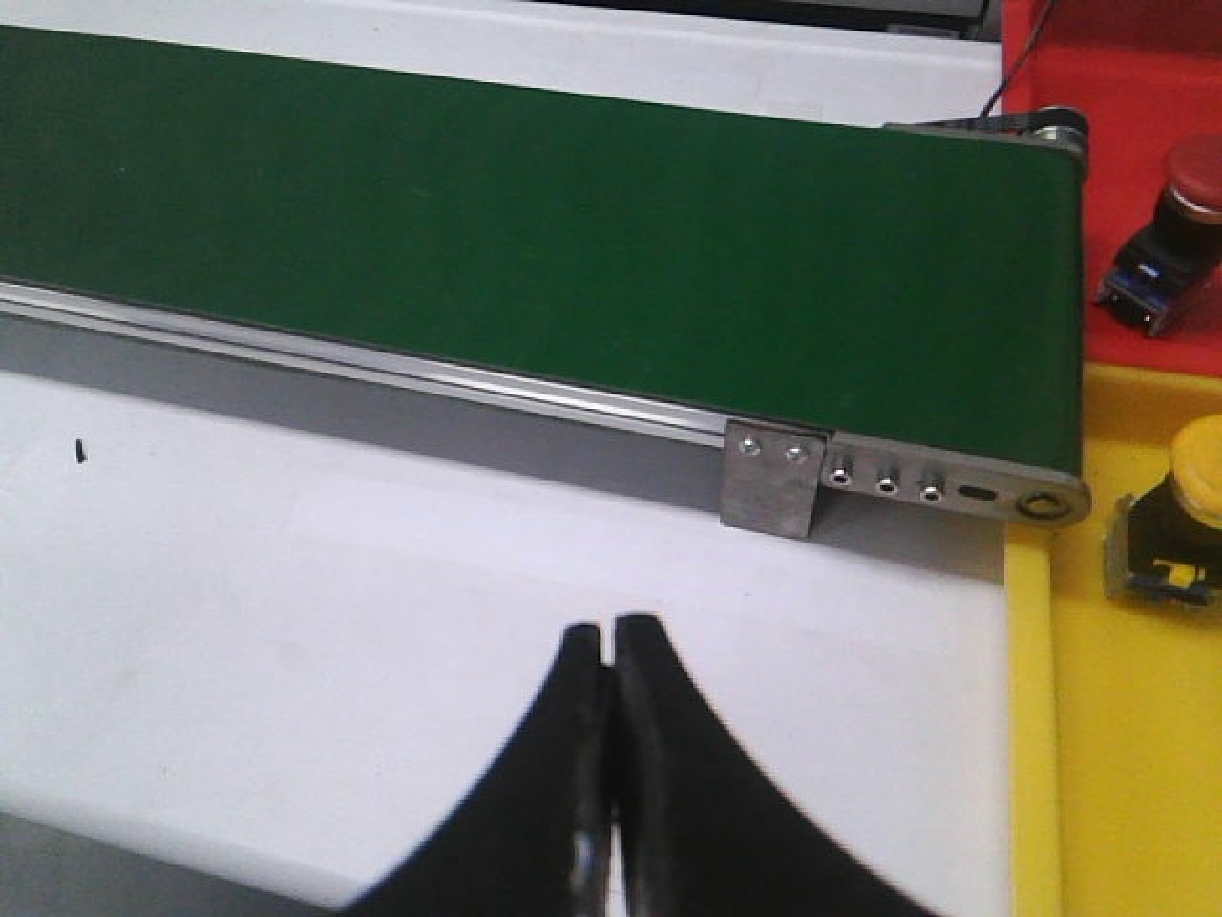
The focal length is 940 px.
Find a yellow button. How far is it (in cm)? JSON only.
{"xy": [1198, 444], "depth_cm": 28.2}
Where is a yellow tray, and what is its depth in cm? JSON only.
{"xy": [1114, 679], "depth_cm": 31.9}
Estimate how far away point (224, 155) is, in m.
0.399
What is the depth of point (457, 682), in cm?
33.9
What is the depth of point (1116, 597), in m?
0.334
